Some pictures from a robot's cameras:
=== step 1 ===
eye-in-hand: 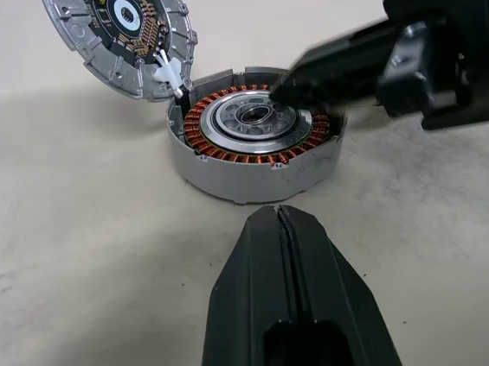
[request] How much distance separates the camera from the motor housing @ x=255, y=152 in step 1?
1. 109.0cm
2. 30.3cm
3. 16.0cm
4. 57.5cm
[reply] 3
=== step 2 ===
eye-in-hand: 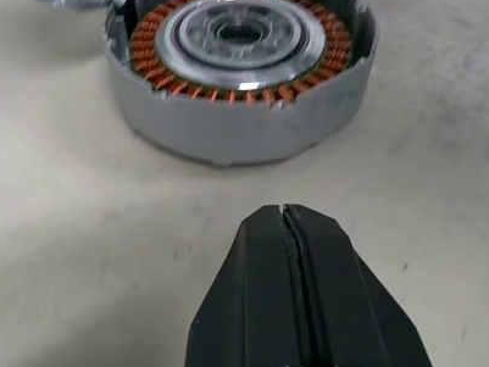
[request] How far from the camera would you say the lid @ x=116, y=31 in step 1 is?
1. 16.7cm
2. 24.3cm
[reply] 1
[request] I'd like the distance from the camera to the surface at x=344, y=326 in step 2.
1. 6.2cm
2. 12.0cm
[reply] 1
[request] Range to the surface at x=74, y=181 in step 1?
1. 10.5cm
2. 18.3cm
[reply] 2
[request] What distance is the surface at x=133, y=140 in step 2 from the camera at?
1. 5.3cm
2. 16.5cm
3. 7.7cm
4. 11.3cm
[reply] 2
